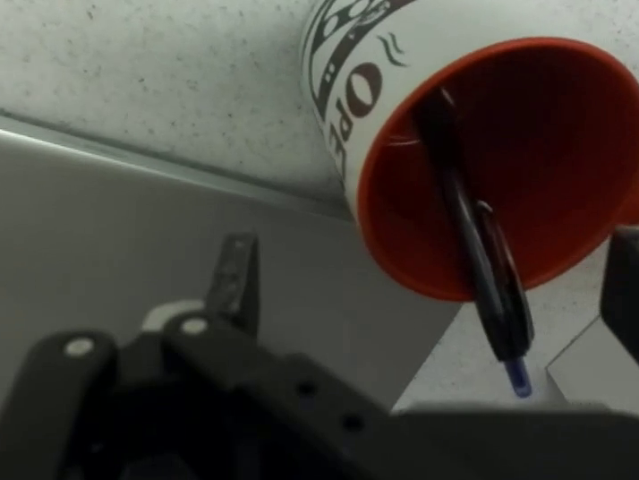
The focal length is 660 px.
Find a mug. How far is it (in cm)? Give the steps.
Location: (417, 29)
Edges: (338, 168), (613, 56)
Size in the image = sqrt((613 - 338)^2 + (168 - 56)^2) = 297 px
Physical size ≈ 7.4 cm
Distance = focal length * physical size / size in the image = 660 * 7.4 / 297 = 16.4 cm
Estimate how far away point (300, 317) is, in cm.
29.4
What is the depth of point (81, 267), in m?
0.262
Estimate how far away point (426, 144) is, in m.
0.208
